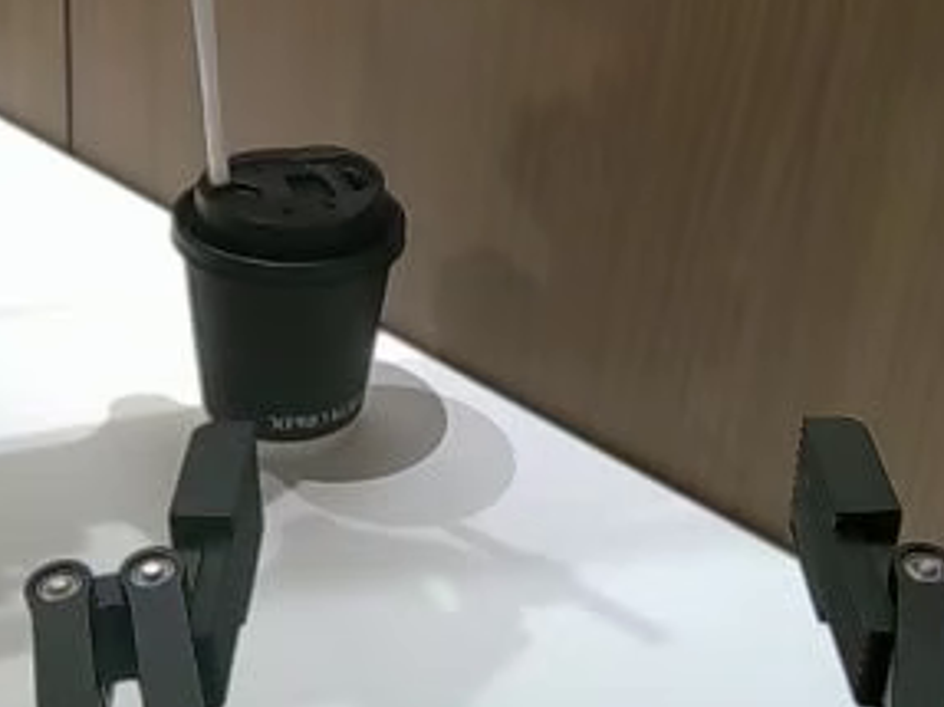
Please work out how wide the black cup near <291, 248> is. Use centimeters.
My estimate is 7.0 centimeters.

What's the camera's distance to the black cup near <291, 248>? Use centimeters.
I'd estimate 46.1 centimeters.

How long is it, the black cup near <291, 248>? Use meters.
About 0.112 meters.

